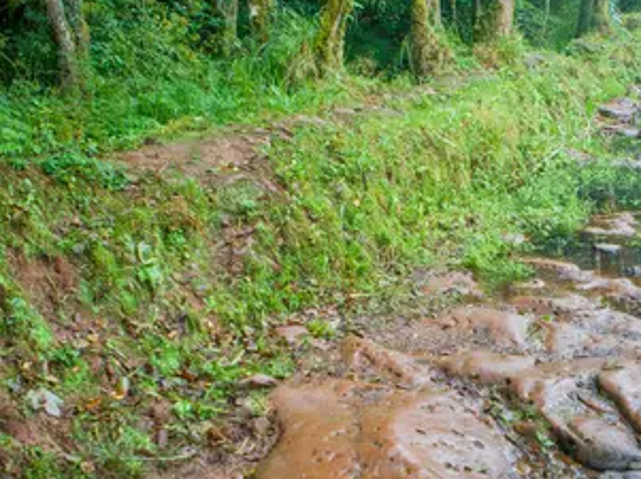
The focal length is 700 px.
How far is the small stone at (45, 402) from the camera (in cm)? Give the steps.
Opposite edges: (27, 393), (63, 409)
Physical span ≈ 19.4 cm
Apparent span = √((63 - 27)² + (409 - 393)²) = 39 px
Distance from the camera = focal length × physical span / apparent span = 700 × 19.4 / 39 = 348.2 cm
